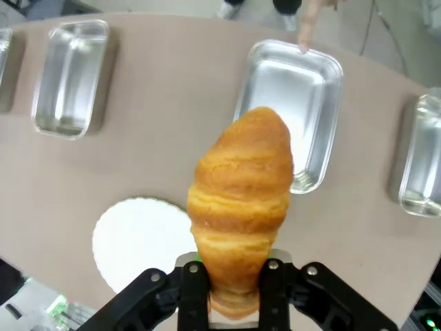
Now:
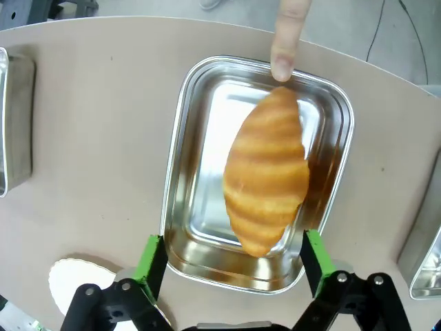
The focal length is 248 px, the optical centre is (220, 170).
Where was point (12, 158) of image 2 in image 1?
[95, 107]
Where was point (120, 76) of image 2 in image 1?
[194, 54]
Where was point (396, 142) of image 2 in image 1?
[372, 99]
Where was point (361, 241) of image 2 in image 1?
[358, 169]
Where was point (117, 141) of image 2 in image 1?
[189, 97]
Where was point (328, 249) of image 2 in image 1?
[336, 173]
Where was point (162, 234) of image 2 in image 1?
hidden
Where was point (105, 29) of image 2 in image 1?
[182, 24]
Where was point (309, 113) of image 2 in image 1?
[316, 79]
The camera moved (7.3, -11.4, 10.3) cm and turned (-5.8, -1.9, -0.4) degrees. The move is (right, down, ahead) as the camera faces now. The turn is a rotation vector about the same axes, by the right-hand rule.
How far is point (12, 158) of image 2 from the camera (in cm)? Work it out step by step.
Same point in image 1: (95, 107)
Lens distortion: too large to triangulate
Estimated depth ≈ 22.1 cm
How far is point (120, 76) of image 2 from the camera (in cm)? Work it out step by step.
Same point in image 1: (194, 54)
Lens distortion: too large to triangulate
Estimated depth ≈ 22.4 cm
